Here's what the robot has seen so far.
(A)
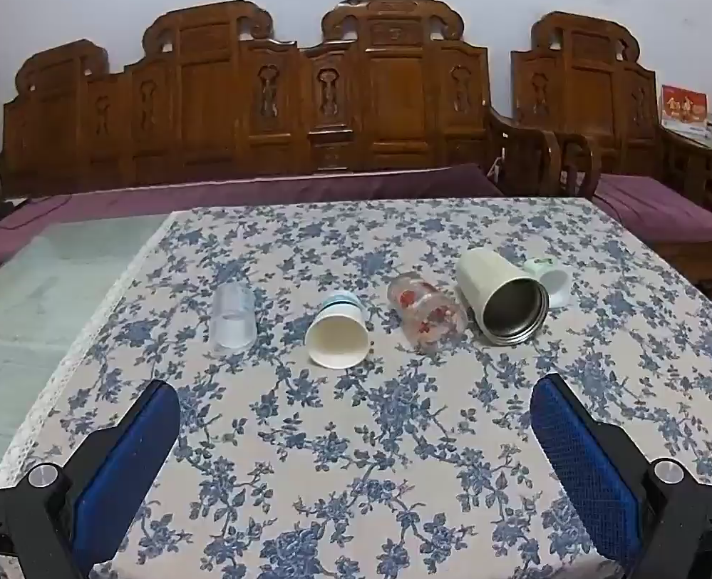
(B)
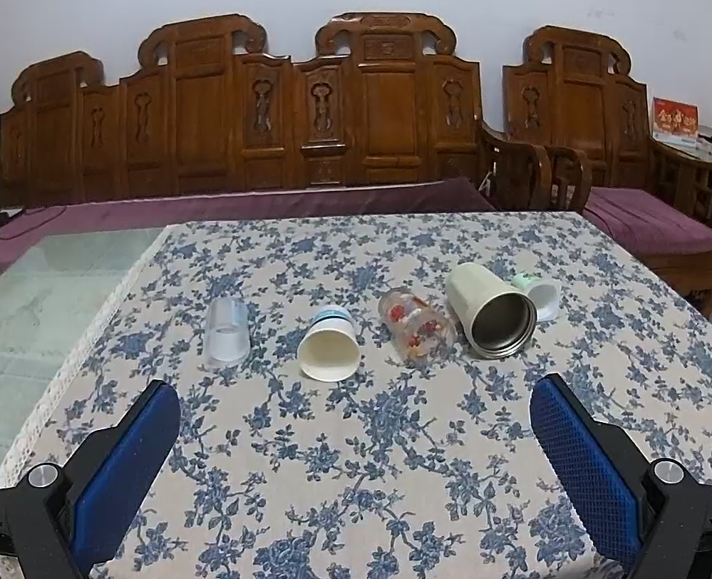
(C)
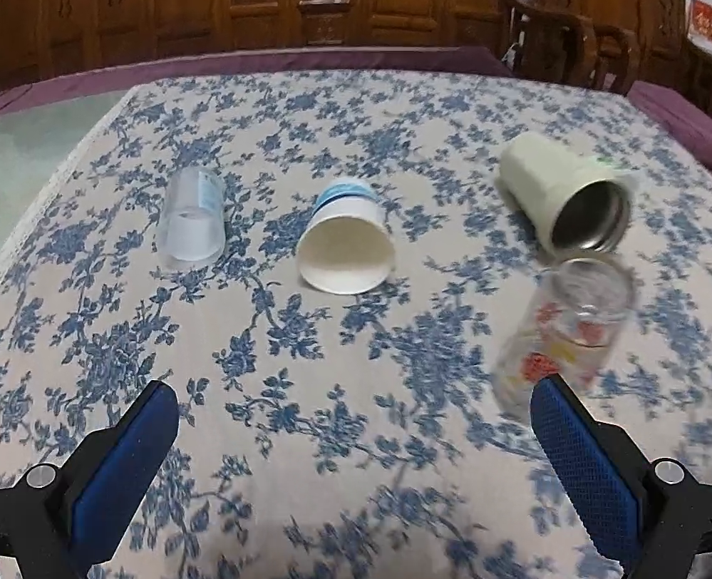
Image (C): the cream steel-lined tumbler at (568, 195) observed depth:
31 cm
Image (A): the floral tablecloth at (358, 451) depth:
39 cm
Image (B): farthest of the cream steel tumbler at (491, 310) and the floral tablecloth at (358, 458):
the cream steel tumbler
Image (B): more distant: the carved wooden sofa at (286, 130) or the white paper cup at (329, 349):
the carved wooden sofa
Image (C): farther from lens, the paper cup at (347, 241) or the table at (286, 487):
the paper cup
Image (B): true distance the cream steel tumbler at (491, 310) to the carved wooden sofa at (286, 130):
121 cm
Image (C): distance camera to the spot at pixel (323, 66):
106 cm
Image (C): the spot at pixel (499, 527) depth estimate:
21 cm
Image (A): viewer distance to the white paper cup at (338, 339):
48 cm
